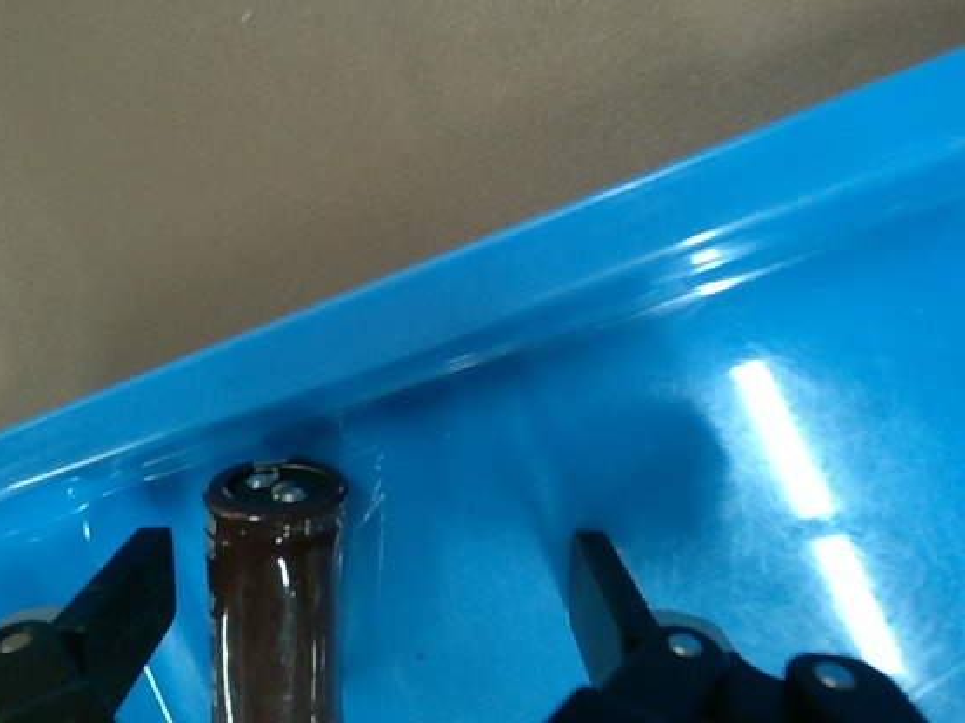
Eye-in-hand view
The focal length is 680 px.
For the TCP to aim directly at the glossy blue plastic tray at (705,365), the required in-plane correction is 6.7 centimeters to the right and 5.5 centimeters up.
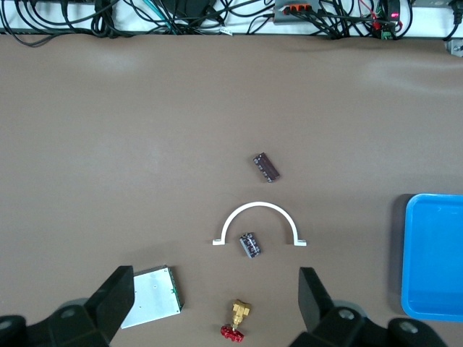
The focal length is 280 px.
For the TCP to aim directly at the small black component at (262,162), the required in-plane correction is 7.1 centimeters to the right and 5.4 centimeters up.
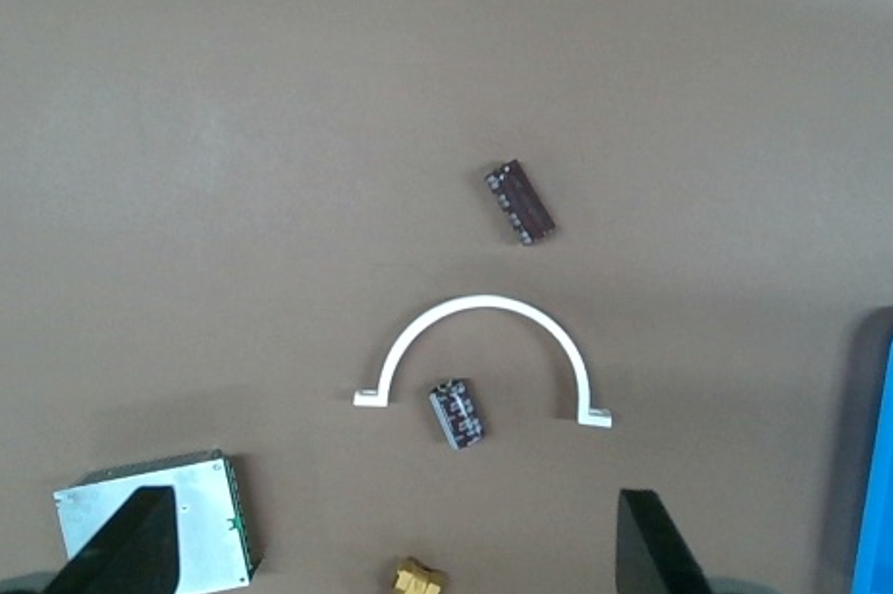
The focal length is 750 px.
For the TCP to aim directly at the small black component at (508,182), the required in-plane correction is 5.8 centimeters to the right and 7.6 centimeters up.
